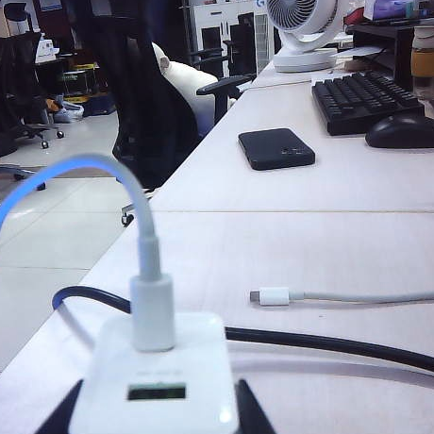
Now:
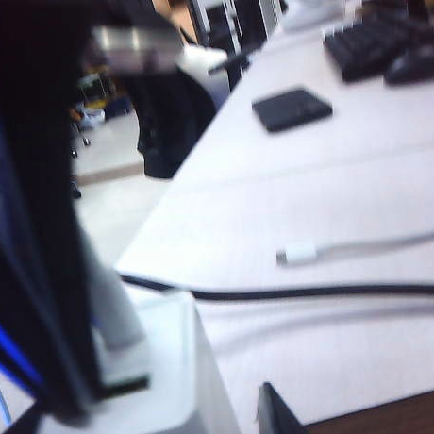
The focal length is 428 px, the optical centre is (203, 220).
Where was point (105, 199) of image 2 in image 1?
[68, 195]
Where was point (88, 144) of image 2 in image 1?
[61, 137]
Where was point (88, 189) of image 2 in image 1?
[52, 181]
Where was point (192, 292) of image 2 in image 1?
hidden
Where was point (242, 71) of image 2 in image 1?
[230, 100]
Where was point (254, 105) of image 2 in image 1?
[240, 137]
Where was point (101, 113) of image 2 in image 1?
[80, 109]
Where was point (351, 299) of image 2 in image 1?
[317, 350]
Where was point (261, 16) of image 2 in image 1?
[254, 48]
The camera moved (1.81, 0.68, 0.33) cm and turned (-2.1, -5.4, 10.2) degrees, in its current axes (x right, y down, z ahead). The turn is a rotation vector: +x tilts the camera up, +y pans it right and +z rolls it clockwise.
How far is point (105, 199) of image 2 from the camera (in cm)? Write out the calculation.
Same point in image 1: (68, 195)
Lens distortion: small
With the camera's turn undone = (68, 195) rotated by (2.1, 5.4, -10.2) degrees = (107, 200)
Shift in x = 107 - 105 = 2 px, too small to triangulate
Depth ~ 278.9 cm
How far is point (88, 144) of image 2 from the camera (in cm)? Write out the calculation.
Same point in image 1: (61, 137)
Lens distortion: small
With the camera's turn undone = (61, 137) rotated by (2.1, 5.4, -10.2) degrees = (90, 146)
Shift in x = 90 - 88 = 2 px, too small to triangulate
Depth ~ 431.3 cm
